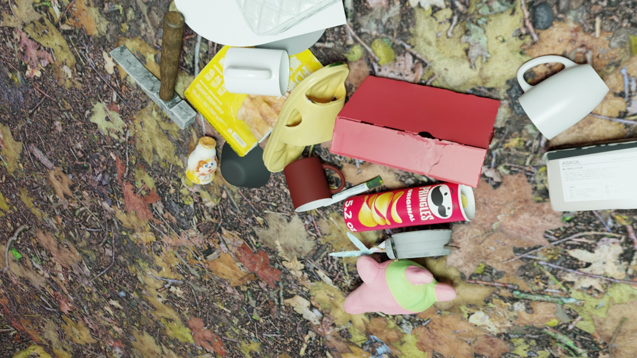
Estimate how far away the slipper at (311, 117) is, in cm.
79.2
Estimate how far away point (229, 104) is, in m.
0.78
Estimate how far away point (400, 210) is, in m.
0.77
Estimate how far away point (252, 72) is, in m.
0.69
